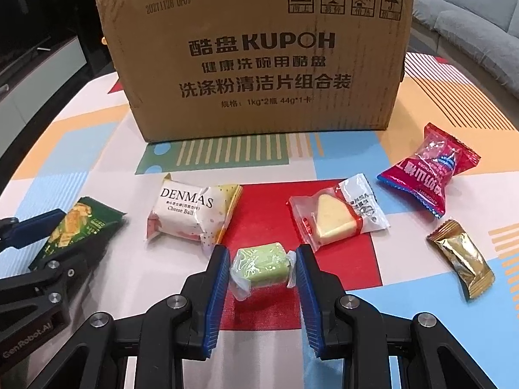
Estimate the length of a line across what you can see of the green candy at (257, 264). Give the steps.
True span ≈ 2.0 cm
Edge pixels: (251, 246), (266, 287)
Span in pixels = √((266 - 251)² + (287 - 246)²) = 44 px
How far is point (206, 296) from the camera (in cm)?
7.7
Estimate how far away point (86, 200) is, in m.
0.179
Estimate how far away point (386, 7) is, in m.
0.139
